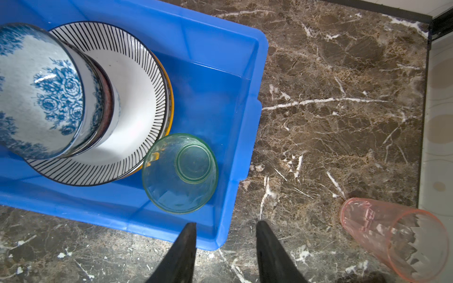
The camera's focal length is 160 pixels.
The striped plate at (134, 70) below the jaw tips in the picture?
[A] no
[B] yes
[A]
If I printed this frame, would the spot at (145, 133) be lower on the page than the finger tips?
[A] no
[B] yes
[A]
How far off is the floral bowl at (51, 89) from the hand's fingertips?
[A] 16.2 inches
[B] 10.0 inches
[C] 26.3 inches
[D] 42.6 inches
[B]
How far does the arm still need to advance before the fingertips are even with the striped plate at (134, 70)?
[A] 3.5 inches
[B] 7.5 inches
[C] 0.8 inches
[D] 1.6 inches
[B]
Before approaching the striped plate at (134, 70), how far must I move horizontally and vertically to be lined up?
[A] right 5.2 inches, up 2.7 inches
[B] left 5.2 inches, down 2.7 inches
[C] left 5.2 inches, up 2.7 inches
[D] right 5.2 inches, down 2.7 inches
[C]
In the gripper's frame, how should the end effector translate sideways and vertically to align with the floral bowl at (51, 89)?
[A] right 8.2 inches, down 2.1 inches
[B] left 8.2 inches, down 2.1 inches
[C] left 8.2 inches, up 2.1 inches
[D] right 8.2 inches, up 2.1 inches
[C]
